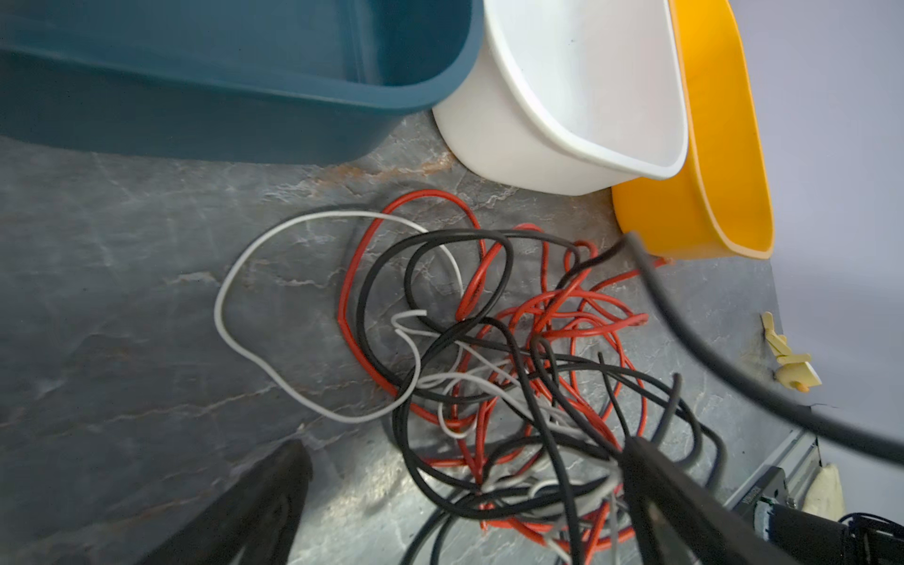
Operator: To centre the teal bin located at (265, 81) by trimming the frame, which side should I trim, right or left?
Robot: right
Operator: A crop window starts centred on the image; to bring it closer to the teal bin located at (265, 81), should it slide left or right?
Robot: left
